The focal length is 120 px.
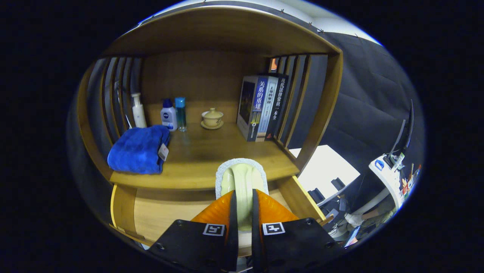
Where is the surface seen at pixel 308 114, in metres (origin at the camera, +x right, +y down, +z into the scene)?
(0.606, -0.293, 1.058)

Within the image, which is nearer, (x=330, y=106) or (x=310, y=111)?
(x=330, y=106)

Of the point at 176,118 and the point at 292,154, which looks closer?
the point at 292,154

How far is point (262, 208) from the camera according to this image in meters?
0.095

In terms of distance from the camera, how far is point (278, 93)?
0.348 m

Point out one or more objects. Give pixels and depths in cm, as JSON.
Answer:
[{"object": "saucer", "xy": [211, 127], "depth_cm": 46.8}, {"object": "blue cap", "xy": [167, 103], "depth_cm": 36.7}]

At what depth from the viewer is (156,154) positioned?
237 mm

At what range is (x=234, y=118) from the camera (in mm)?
573

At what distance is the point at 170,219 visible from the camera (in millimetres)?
223

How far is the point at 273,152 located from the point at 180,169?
0.282m

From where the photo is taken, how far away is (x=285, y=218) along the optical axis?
7.4 centimetres

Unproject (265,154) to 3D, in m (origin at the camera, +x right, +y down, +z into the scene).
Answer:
(0.063, 0.048, 0.379)

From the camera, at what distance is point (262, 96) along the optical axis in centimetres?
34.5

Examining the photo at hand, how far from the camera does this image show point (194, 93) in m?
0.446

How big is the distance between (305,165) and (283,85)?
0.284 meters

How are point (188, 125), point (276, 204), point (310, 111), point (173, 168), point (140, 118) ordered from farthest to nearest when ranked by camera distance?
1. point (310, 111)
2. point (188, 125)
3. point (140, 118)
4. point (173, 168)
5. point (276, 204)

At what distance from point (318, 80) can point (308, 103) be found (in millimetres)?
304

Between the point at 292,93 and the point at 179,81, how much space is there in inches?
16.91
